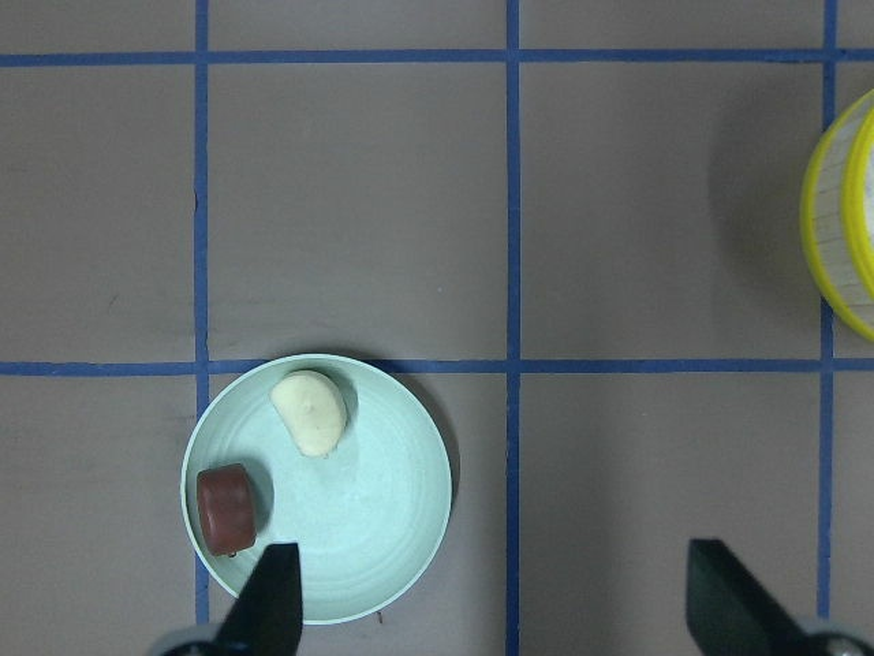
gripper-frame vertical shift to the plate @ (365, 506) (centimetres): down by 11.2
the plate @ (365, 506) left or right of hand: left
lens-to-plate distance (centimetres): 48.7
